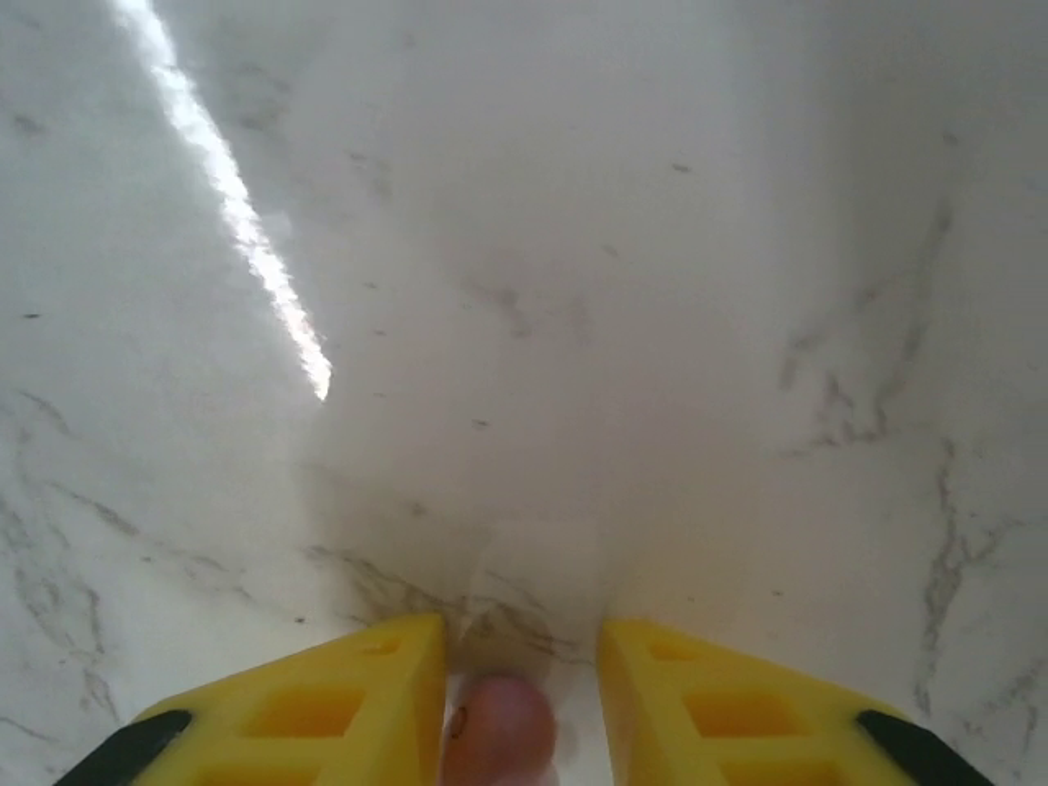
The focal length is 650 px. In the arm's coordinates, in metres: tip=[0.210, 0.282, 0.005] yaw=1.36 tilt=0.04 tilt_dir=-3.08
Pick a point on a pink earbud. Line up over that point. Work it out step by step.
Pink earbud: pixel (500, 727)
Spot straight below the gripper: (526, 643)
Offset right in the image ~ -0.003 m
Offset up in the image ~ -0.008 m
Image right, in the arm's axes = (cos(yaw), sin(yaw)) = (cos(1.36), sin(1.36)) = (0.209, 0.978)
Image up, in the arm's axes = (-sin(yaw), cos(yaw)) = (-0.978, 0.209)
Move = offset right * image right + offset up * image up = -0.003 * (0.209, 0.978) + (-0.008) * (-0.978, 0.209) = (0.007, -0.005) m
Goal = tip + move = (0.210, 0.282) + (0.007, -0.005) = (0.217, 0.277) m
Distance to move = sqrt(0.007**2 + (-0.005)**2) = 0.009 m
Lined up to begin with (within 0.02 m)? 0.009 < 0.02, so yes
